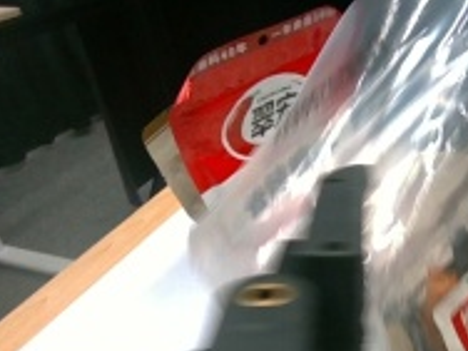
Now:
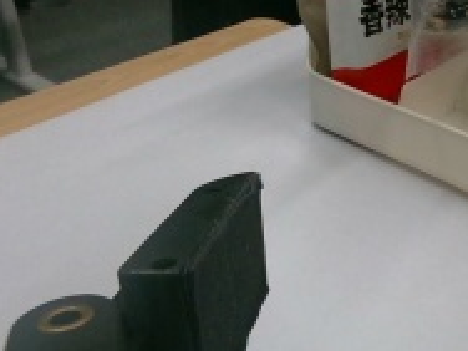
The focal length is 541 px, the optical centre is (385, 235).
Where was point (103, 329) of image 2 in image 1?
on the gripper
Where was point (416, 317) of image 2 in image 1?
out of view
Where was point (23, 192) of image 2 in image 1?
out of view
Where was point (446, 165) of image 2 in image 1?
hidden
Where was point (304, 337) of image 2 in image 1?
out of view
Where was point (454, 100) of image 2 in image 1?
hidden
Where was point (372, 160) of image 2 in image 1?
hidden
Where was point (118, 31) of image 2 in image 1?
[76, 178]
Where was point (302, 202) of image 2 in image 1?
out of view
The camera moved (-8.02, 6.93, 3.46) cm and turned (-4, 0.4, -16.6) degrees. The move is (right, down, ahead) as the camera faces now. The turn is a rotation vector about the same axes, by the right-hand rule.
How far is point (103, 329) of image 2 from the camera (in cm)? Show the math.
Match in image 1: it moves with the camera, so can't triangulate
Estimated depth ≈ 7.0 cm
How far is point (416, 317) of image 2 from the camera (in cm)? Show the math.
Match in image 1: out of view, so can't triangulate
Estimated depth ≈ 30.3 cm
